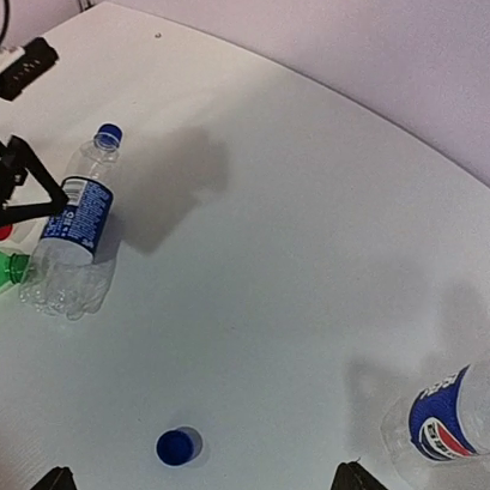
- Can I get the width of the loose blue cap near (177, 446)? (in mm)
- Somewhere near 31 millimeters.
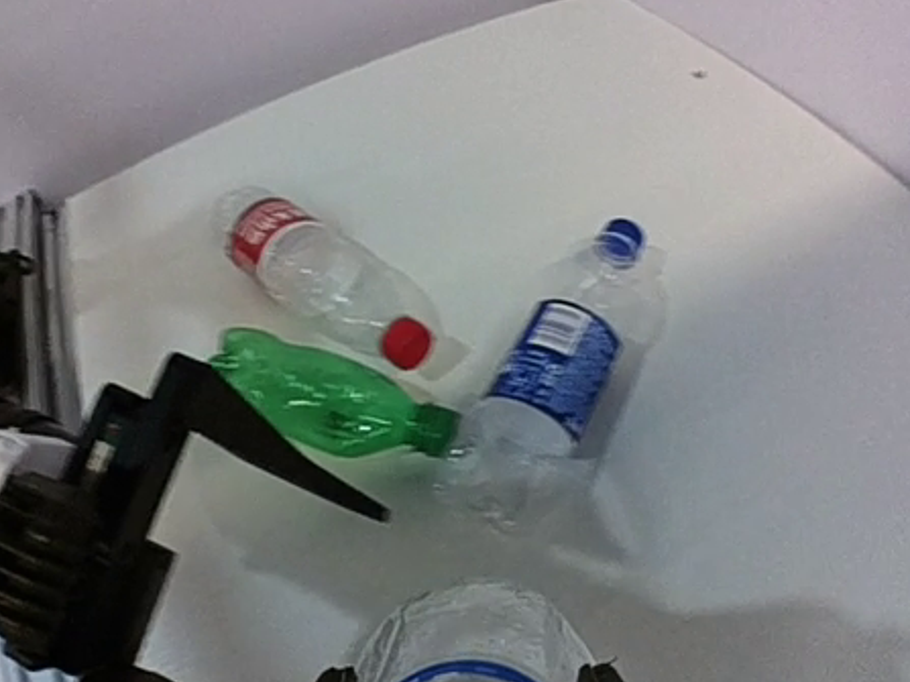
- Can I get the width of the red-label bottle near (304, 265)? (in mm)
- Somewhere near 67 millimeters.
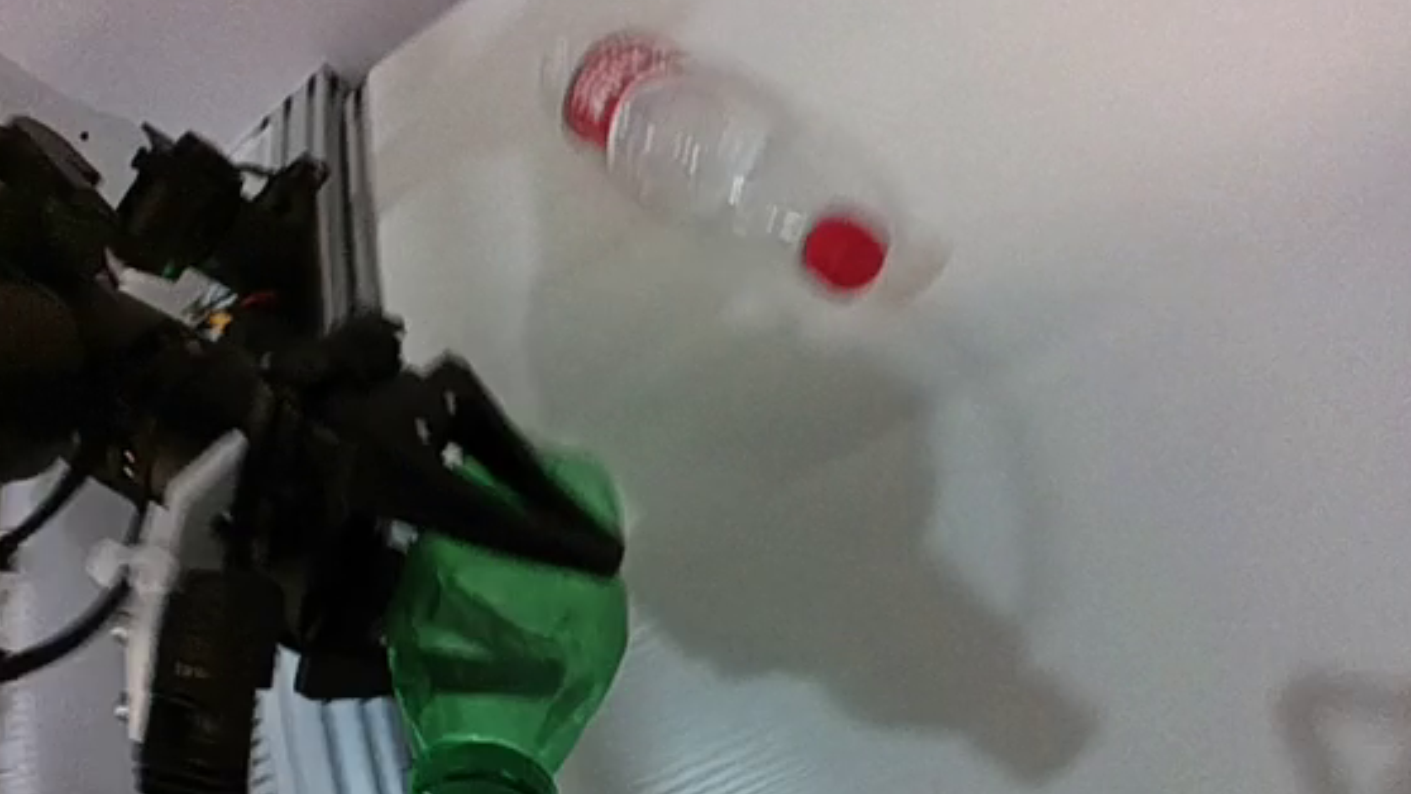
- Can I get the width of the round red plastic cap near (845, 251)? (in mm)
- Somewhere near 30 millimeters.
